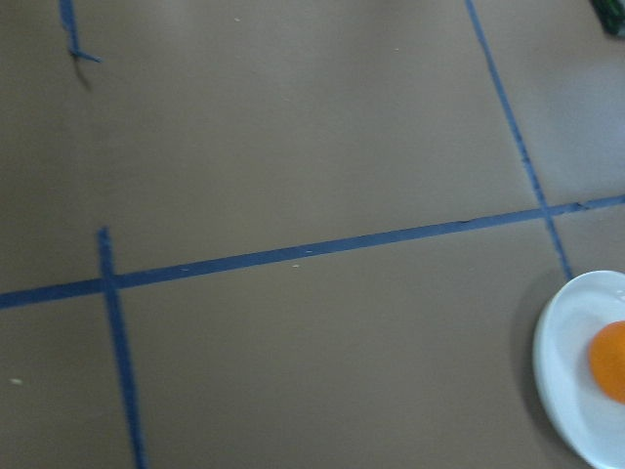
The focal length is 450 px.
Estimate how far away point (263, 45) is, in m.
0.406
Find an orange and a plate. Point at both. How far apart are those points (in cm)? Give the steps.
Orange: at (606, 352), depth ≈ 40.4 cm
Plate: at (589, 420), depth ≈ 39.3 cm
Offset in the image plane ≈ 6.1 cm
Depth offset = 40.4 - 39.3 = 1.1 cm
Straight-line distance = √(offset in the image plane² + depth offset²) = √(6.1² + 1.1²) = 6.2 cm
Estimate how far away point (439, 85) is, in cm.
45.2
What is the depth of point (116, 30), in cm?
37.0
